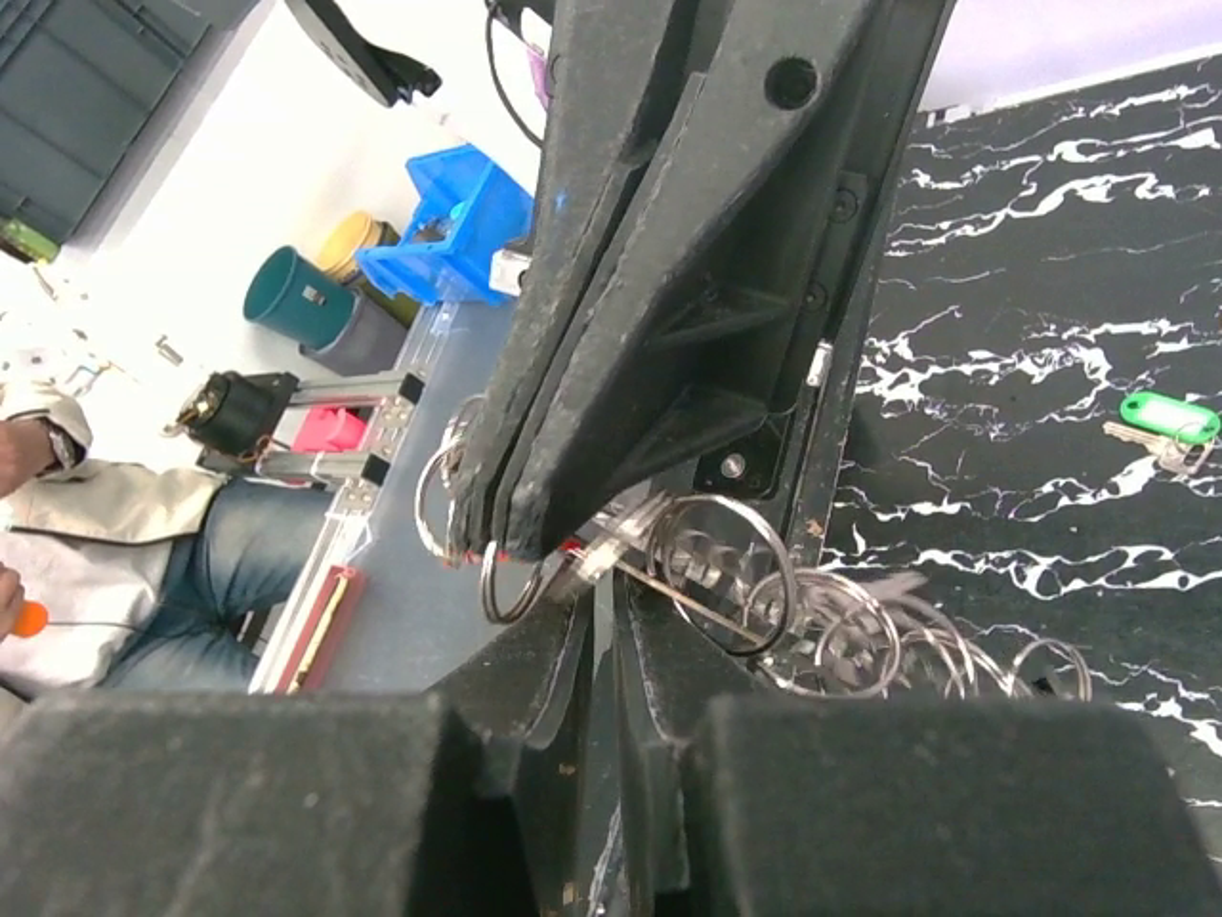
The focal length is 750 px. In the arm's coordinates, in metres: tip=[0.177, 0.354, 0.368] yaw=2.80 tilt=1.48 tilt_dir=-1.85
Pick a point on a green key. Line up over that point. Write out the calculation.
Green key: pixel (1190, 425)
Going straight down, the gripper lands at: (964, 816)
Offset right in the picture ≈ 0.168 m
Offset up in the picture ≈ 0.183 m
Picture right, in the arm's axes = (cos(yaw), sin(yaw)) = (cos(2.80), sin(2.80)) = (-0.942, 0.335)
Picture up, in the arm's axes = (-sin(yaw), cos(yaw)) = (-0.335, -0.942)
Move = offset right · picture right + offset up · picture up = 0.168 · (-0.942, 0.335) + 0.183 · (-0.335, -0.942) = (-0.220, -0.116) m
New position = tip + move = (0.177, 0.354) + (-0.220, -0.116) = (-0.043, 0.238) m
Distance to move = √((-0.220)² + (-0.116)²) = 0.249 m
Lined up before the move (within 0.02 m)? 0.249 ≥ 0.02, so no
